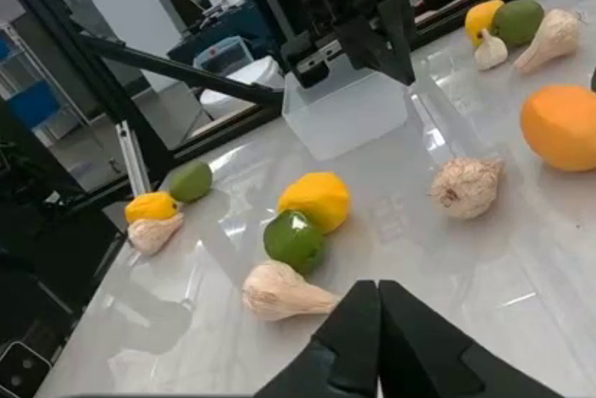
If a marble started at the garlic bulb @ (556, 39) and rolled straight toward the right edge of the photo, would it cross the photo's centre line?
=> no
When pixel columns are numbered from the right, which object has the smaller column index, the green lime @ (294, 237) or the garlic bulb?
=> the garlic bulb
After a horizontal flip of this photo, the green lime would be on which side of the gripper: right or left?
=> right
